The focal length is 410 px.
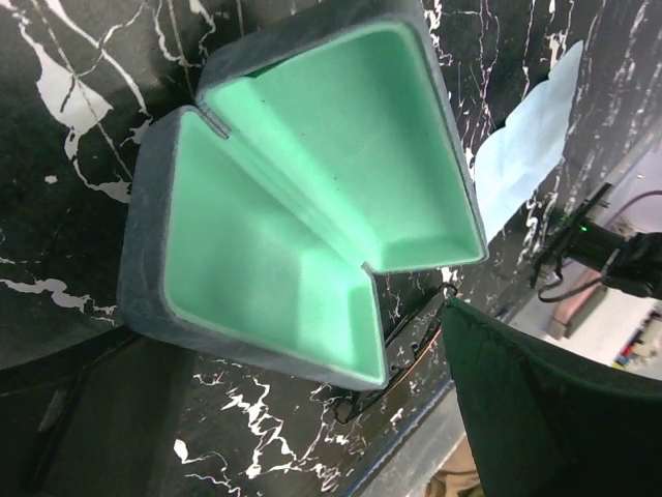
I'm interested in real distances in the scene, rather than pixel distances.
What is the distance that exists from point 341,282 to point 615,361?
290.3 cm

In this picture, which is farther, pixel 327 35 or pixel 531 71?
pixel 531 71

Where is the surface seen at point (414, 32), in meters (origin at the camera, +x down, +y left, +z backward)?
(-0.054, -0.023, -0.100)

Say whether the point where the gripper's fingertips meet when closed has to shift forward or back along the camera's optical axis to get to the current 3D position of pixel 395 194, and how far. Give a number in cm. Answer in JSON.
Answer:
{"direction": "forward", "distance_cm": 2.1}

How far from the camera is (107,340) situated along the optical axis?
0.097 meters

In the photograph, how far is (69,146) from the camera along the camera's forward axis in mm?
113

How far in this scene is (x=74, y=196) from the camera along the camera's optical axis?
0.121 meters

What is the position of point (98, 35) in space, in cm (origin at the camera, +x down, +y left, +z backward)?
(-5.7, 5.9, -10.5)

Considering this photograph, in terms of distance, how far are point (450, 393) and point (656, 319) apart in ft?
8.658

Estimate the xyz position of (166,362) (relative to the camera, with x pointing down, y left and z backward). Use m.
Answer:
(0.031, 0.044, -0.114)

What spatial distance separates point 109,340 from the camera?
3.81 inches

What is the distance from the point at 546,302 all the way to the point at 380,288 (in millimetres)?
646

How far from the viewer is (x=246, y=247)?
14.0 cm

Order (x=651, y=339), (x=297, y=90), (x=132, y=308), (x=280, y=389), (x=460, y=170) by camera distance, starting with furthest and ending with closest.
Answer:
(x=651, y=339), (x=280, y=389), (x=460, y=170), (x=297, y=90), (x=132, y=308)

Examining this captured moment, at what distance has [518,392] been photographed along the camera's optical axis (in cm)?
8.8

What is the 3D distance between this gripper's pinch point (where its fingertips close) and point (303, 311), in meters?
0.020

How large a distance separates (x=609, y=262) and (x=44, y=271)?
0.655 meters

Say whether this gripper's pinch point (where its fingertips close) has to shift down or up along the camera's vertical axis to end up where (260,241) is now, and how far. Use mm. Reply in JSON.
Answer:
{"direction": "up", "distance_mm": 22}

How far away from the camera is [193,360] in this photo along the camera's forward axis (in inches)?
5.48

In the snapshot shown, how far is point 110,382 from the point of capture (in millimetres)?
86

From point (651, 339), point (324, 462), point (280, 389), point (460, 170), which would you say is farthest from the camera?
point (651, 339)

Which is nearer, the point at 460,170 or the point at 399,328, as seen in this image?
the point at 460,170

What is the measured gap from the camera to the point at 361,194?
0.557 feet

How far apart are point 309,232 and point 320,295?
3.1cm

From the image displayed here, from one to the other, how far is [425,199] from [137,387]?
0.128 metres

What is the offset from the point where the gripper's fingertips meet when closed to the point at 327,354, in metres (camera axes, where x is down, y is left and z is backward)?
(0.025, -0.003, -0.025)

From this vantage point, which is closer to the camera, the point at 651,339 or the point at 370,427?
the point at 370,427
